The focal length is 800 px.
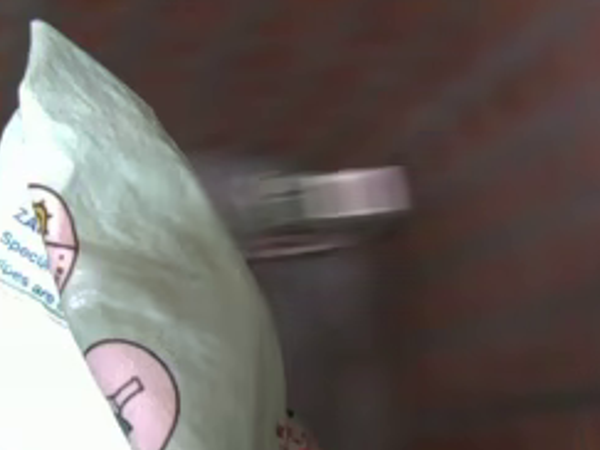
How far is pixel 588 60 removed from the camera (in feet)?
0.967

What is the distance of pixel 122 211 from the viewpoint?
0.106 m

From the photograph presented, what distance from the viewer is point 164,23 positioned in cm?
29.3

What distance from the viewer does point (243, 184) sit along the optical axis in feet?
1.145

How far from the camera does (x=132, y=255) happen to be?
104 mm

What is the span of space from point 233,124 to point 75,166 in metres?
0.265

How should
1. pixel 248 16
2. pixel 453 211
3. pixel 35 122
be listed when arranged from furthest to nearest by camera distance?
pixel 453 211 → pixel 248 16 → pixel 35 122

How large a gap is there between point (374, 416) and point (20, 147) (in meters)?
0.300

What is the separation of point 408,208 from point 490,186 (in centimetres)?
4.7

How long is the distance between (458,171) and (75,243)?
10.56 inches

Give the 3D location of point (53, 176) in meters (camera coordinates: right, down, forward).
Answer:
(-0.033, -0.006, 0.106)

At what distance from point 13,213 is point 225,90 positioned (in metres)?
0.242

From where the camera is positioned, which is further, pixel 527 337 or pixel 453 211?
pixel 453 211

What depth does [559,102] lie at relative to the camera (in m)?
0.309

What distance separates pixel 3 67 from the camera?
11.86 inches

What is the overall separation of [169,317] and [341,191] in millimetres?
267

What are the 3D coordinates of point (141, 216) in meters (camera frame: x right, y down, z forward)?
(-0.021, -0.001, 0.107)

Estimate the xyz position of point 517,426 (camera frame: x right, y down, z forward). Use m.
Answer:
(0.085, 0.080, 0.314)

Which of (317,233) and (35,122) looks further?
(317,233)

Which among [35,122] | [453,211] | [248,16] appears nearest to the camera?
[35,122]

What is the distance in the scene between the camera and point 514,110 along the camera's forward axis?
0.324 metres

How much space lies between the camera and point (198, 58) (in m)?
0.317

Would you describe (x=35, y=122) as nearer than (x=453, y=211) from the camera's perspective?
Yes
